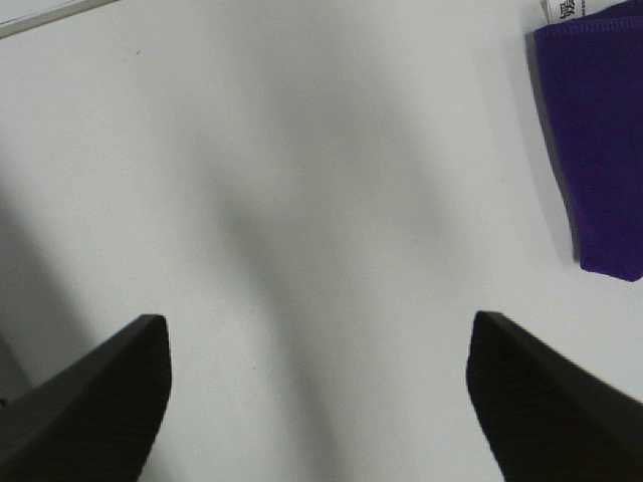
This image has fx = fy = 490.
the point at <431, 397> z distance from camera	11.4 inches
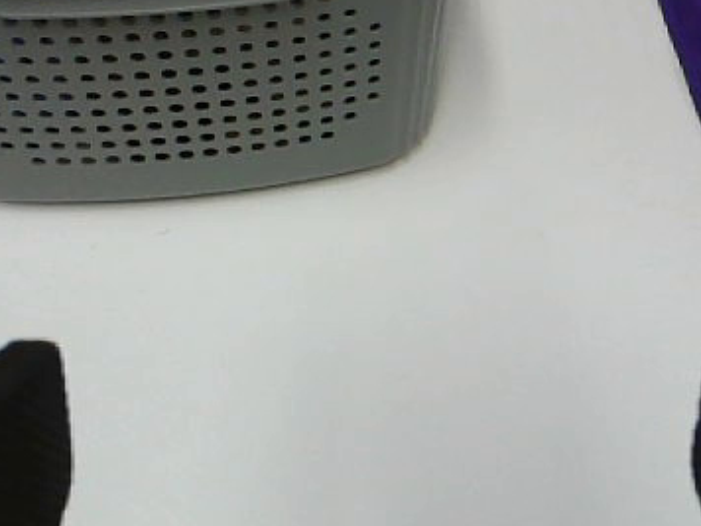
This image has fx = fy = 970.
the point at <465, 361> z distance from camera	15.9 inches
